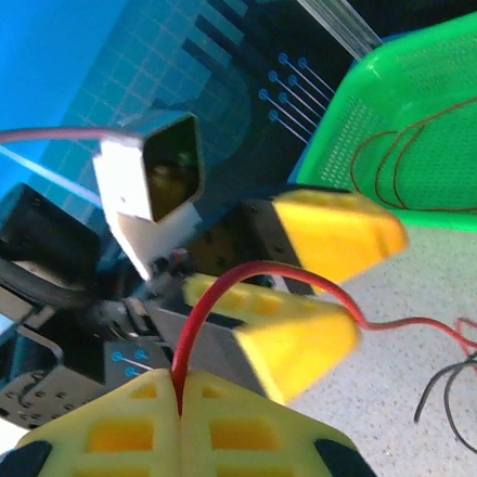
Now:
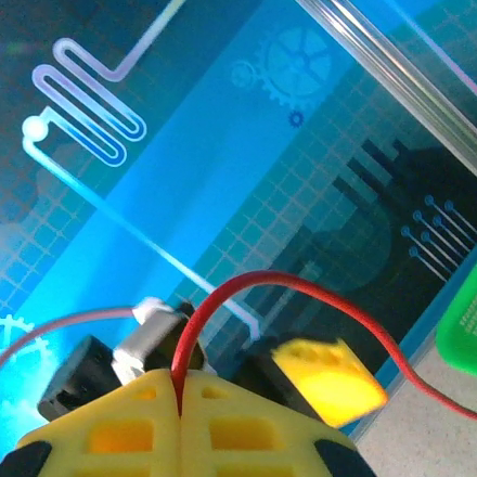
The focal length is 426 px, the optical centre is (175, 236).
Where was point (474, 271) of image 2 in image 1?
[325, 118]
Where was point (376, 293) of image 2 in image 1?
[242, 163]
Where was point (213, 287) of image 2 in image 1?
[67, 181]
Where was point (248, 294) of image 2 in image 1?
hidden
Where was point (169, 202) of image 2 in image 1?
out of view
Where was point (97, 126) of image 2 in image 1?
out of view
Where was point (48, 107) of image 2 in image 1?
out of view
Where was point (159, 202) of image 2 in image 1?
out of view
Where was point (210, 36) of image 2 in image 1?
out of view
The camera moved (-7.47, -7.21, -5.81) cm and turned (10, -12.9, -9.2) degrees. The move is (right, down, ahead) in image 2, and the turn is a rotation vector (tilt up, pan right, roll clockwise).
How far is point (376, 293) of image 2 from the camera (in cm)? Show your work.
Same point in image 1: (242, 163)
Lens distortion: small
Without the rotation = (242, 163) rotated by (-10, 12.9, 9.2) degrees = (350, 256)
Shift in y = 256 - 293 = -37 px
Pixels from centre = 256 - 236 = 20 px
Depth = (focal length · move down - pixels from centre · move ahead) / shift = (426 · (-7.21) - 20 · (-5.81)) / (-37) = (-3071.46 - (-116.2)) / (-37) = -2955.26 / (-37) = 79.9 cm
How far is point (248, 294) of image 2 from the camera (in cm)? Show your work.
Same point in image 1: hidden, so can't triangulate
Estimated depth ≈ 75.5 cm
